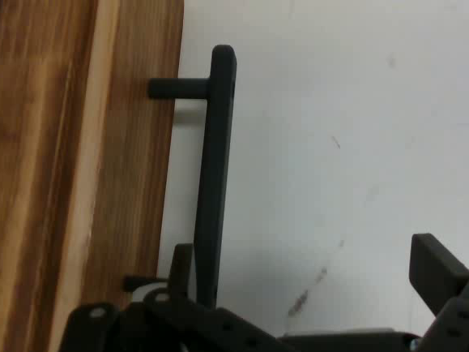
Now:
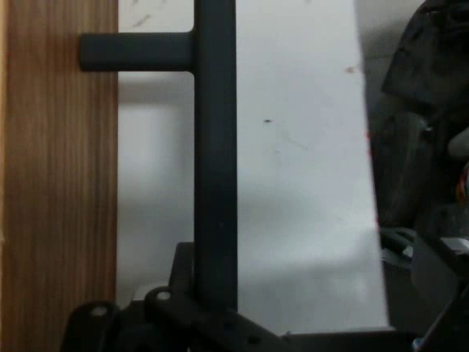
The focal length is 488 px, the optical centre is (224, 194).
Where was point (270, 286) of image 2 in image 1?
out of view
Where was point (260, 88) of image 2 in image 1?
out of view
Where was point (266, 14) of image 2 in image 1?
out of view
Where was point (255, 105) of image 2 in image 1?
out of view
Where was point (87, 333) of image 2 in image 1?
on the gripper
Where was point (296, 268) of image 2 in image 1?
out of view
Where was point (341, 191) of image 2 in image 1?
out of view
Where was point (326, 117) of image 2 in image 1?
out of view
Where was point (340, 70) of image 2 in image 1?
out of view
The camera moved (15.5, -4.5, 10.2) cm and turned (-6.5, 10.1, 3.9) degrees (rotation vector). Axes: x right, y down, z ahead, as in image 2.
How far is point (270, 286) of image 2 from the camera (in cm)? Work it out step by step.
Same point in image 1: out of view, so can't triangulate
Estimated depth: about 22.4 cm
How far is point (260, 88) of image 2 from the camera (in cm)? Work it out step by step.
Same point in image 1: out of view, so can't triangulate
Estimated depth: about 23.4 cm
